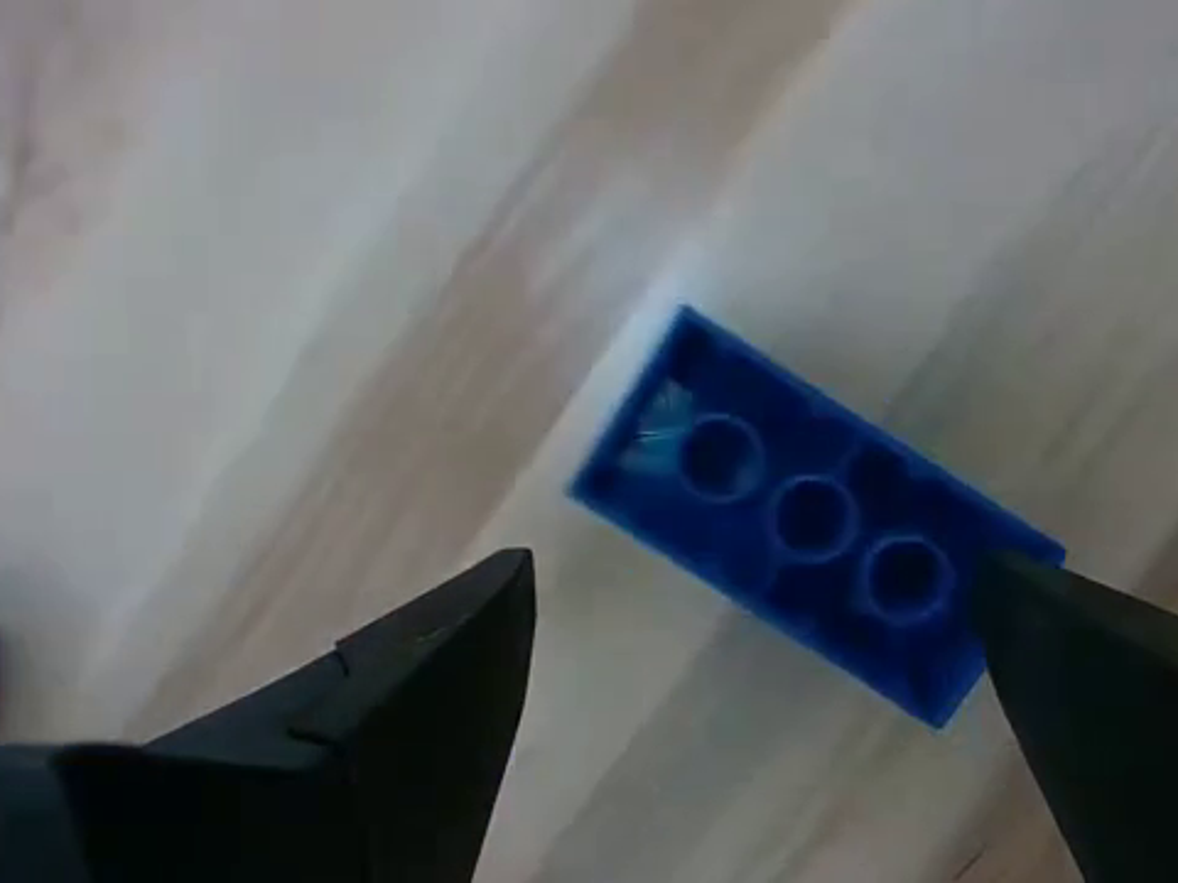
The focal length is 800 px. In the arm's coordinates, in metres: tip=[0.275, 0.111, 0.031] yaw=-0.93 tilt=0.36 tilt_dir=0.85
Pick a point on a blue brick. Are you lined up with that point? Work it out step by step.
Blue brick: at (808, 521)
Where the gripper would land: (753, 580)
Offset right in the image ≈ 0.009 m
Offset up in the image ≈ 0.008 m
Image right, in the arm's axes = (cos(yaw), sin(yaw)) = (cos(-0.93), sin(-0.93)) = (0.598, -0.802)
Image up, in the arm's axes = (-sin(yaw), cos(yaw)) = (0.802, 0.598)
Move = offset right · image right + offset up · image up = 0.009 · (0.598, -0.802) + 0.008 · (0.802, 0.598) = (0.012, -0.002) m
Target = tip + move = (0.275, 0.111) + (0.012, -0.002) = (0.287, 0.109) m
Distance to move = √(0.012² + (-0.002)²) = 0.012 m
Lined up (within 0.02 m)? 0.012 < 0.02, so yes
